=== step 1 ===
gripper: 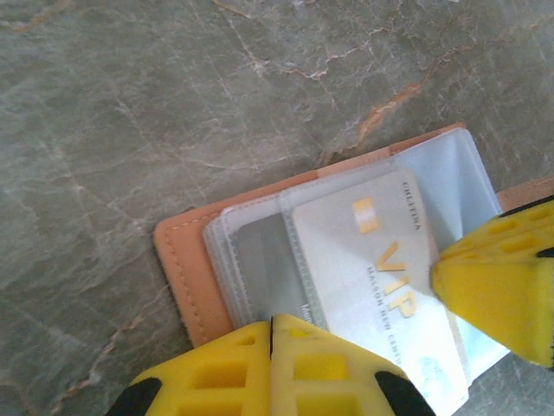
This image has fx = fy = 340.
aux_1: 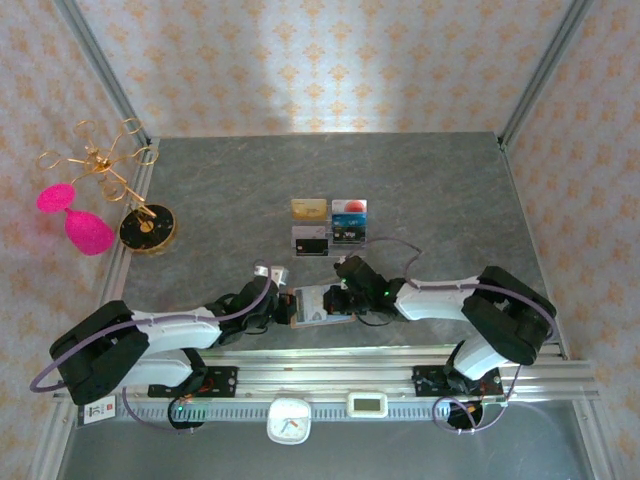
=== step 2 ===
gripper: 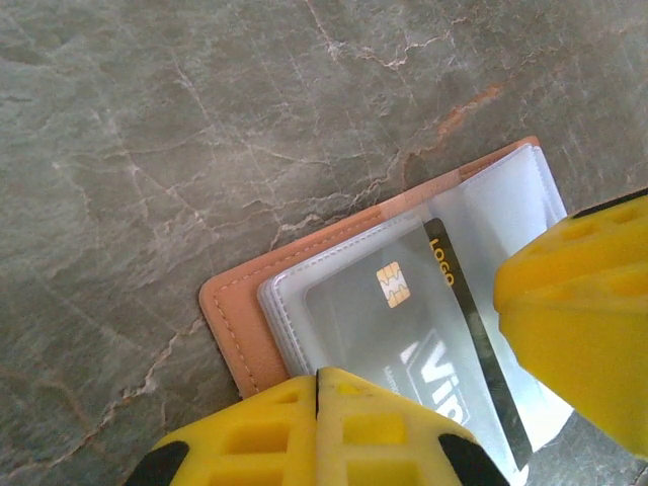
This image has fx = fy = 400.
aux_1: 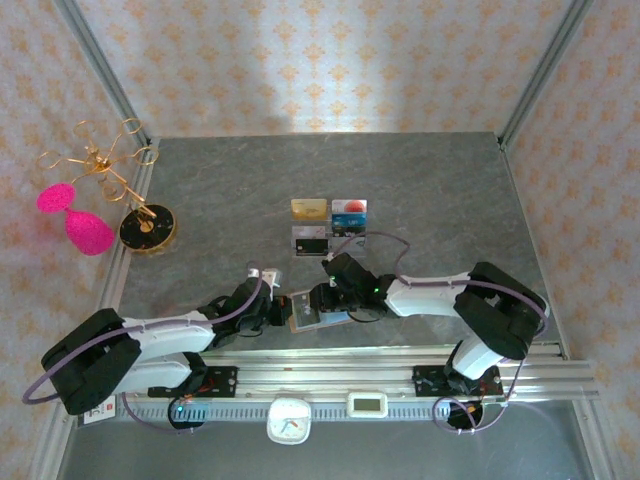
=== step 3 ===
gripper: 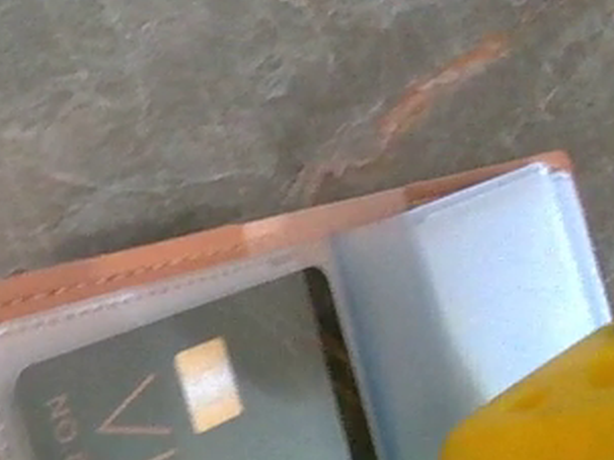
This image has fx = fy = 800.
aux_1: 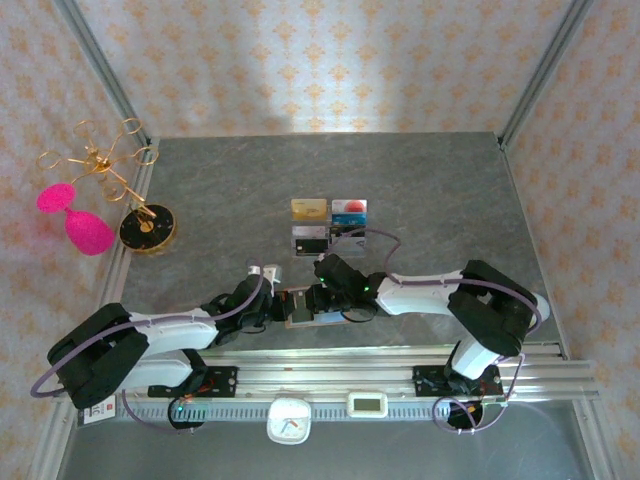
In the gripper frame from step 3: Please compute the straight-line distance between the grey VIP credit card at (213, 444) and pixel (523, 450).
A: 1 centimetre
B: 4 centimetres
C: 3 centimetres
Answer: B
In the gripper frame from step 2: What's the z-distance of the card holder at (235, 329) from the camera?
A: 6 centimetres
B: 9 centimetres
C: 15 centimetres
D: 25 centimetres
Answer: B
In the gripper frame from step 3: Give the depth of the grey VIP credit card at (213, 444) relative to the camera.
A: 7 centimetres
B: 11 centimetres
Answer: B
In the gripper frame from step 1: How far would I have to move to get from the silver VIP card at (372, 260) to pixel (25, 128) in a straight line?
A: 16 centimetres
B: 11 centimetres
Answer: B
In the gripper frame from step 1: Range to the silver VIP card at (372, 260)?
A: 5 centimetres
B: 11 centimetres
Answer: B
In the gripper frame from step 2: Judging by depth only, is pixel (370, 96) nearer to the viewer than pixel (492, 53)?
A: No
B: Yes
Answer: B
